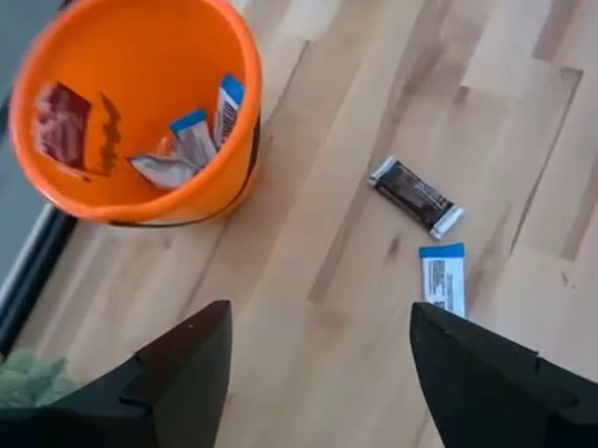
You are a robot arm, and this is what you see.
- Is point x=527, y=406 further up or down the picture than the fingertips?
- Down
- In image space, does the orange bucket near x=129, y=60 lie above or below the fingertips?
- Above
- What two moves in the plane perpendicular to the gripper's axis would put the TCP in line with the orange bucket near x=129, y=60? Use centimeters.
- Left by 13 cm, then up by 8 cm
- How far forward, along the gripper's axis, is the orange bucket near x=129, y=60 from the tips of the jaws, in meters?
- About 0.27 m
